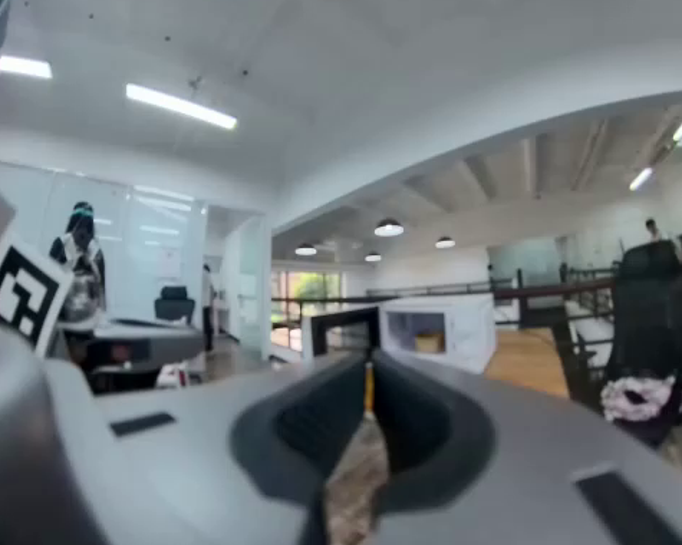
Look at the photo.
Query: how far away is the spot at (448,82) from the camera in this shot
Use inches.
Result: I'd say 53.4 in.
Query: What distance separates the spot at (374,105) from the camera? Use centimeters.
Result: 202.6 cm.
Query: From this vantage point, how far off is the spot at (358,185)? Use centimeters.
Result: It's roughly 214.5 cm from the lens.
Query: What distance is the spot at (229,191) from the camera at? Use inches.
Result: About 121.5 in.
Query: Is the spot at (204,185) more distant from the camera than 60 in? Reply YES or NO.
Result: YES
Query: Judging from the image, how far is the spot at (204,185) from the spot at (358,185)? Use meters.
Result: Looks like 2.381 m.
